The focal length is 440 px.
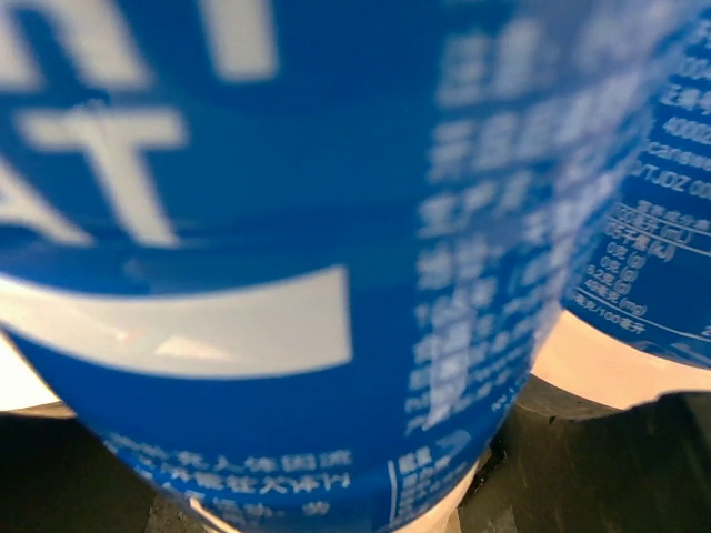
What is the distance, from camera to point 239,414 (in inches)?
1.32
